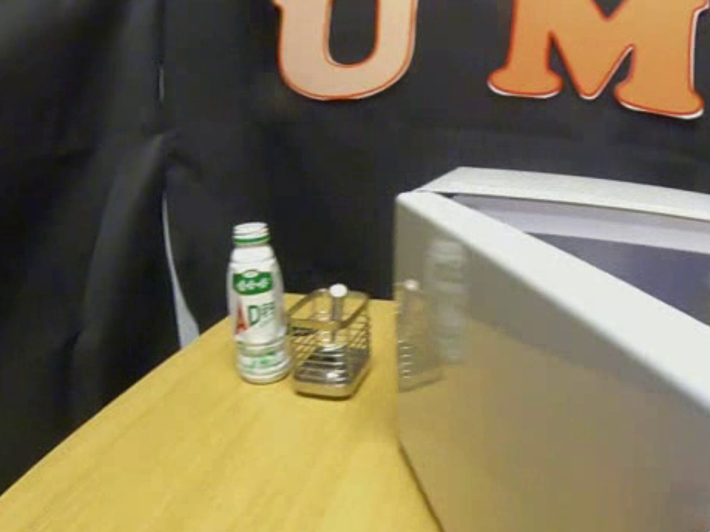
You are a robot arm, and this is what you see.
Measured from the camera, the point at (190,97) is 92.5 centimeters away.
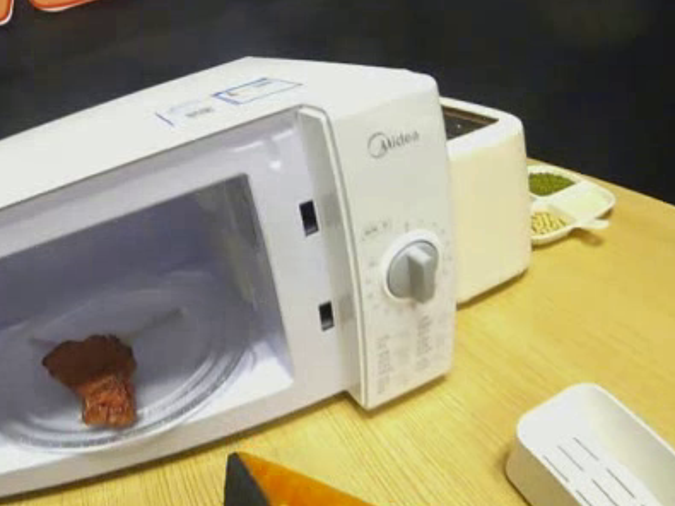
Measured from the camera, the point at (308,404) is 38.7 centimeters away.
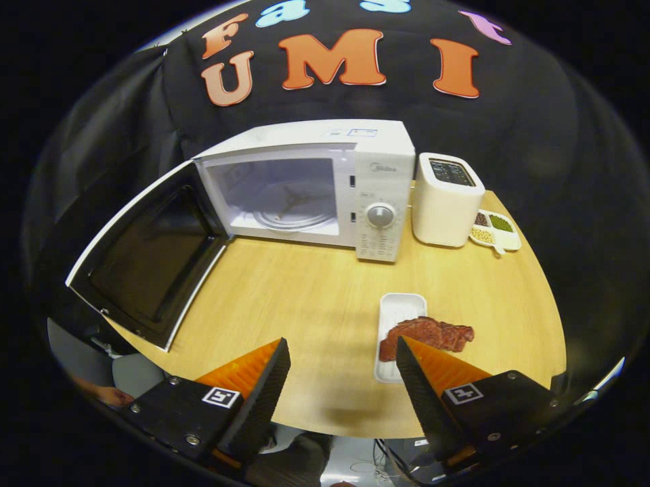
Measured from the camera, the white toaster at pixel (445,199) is 35.9 centimeters away.
